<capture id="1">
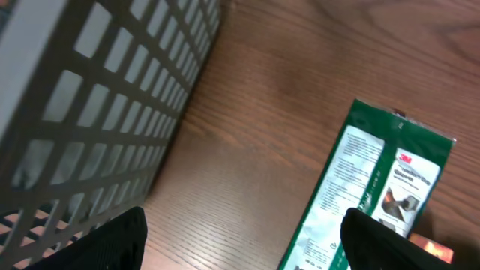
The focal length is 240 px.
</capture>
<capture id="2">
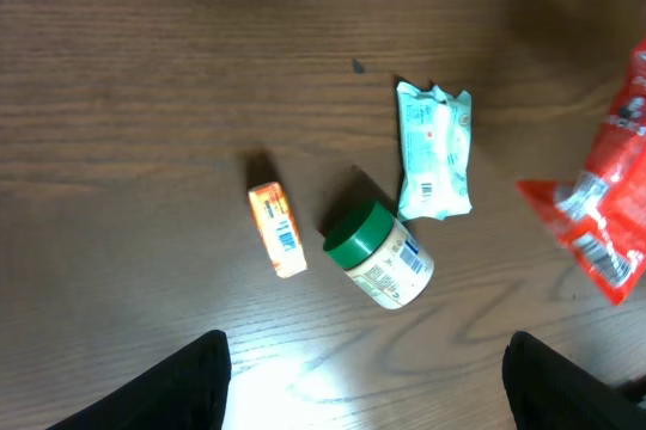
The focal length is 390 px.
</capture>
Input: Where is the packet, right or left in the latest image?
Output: right
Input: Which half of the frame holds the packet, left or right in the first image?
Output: right
